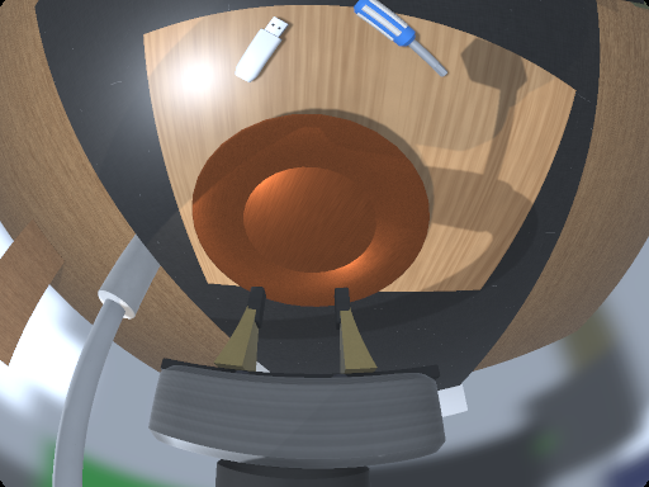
- How far away from the viewer does the screwdriver at (394,29) sit?
- 114 mm
- what is distance of the plug at (260,50) to the camera
- 132 mm
- How far does the plate at (311,209) lie from the point of view of this shot?
- 230 mm
- Of the spot at (231,24) and the spot at (598,195), which sits deeper in the scene?
- The spot at (598,195)
- Tell me how much more distant the spot at (317,273) is than the spot at (256,72).
- 145 mm
- What is the depth value of the spot at (497,110)?
- 158 mm
- which is nearer, the spot at (108,89) or the spot at (208,303)
- The spot at (108,89)
- Can you estimate how far the spot at (108,89) is from the plate at (311,209)?
- 239 mm
